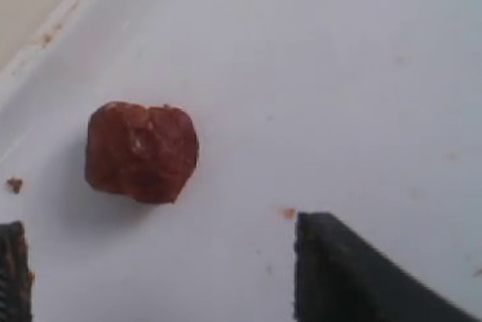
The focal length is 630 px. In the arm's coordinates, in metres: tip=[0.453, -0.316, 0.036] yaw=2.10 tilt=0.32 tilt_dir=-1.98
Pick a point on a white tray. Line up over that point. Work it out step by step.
White tray: pixel (362, 56)
Spot straight below the gripper: (192, 192)
Offset right in the picture ≈ 0.042 m
Offset up in the picture ≈ 0.038 m
Picture right, in the arm's axes = (cos(yaw), sin(yaw)) = (cos(2.10), sin(2.10)) = (-0.505, 0.863)
Picture up, in the arm's axes = (-sin(yaw), cos(yaw)) = (-0.863, -0.505)
Move = offset right × picture right + offset up × picture up = 0.042 × (-0.505, 0.863) + 0.038 × (-0.863, -0.505) = (-0.054, 0.017) m
New position = tip + move = (0.453, -0.316) + (-0.054, 0.017) = (0.399, -0.299) m
Length of the move = √((-0.054)² + 0.017²) = 0.057 m
Lined up already (within 0.02 m)? 0.057 ≥ 0.02, so no
